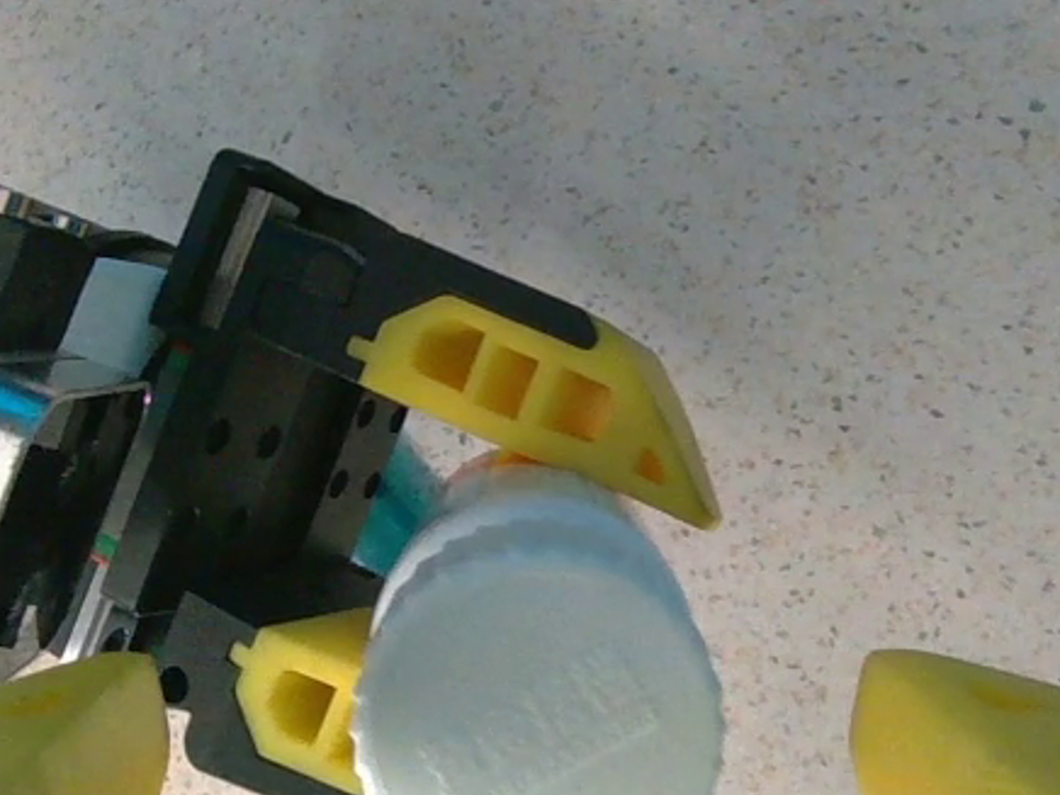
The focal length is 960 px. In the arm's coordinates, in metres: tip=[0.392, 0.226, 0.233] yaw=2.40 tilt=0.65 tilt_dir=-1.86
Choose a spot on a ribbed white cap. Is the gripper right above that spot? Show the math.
Ribbed white cap: pixel (538, 689)
Spot straight below the gripper: (536, 675)
Error right in the image ≈ 0.000 m
Error up in the image ≈ -0.001 m
Image right, in the arm's axes = (cos(yaw), sin(yaw)) = (cos(2.40), sin(2.40)) = (-0.737, 0.675)
Image up, in the arm's axes = (-sin(yaw), cos(yaw)) = (-0.675, -0.737)
Move = error right × image right + error up × image up = 0.000 × (-0.737, 0.675) + (-0.001) × (-0.675, -0.737) = (0.001, 0.001) m
New position = tip + move = (0.392, 0.226) + (0.001, 0.001) = (0.393, 0.227) m
Length of the move = √(0.001² + 0.001²) = 0.001 m
Lined up (within 0.02 m)? 0.001 < 0.02, so yes
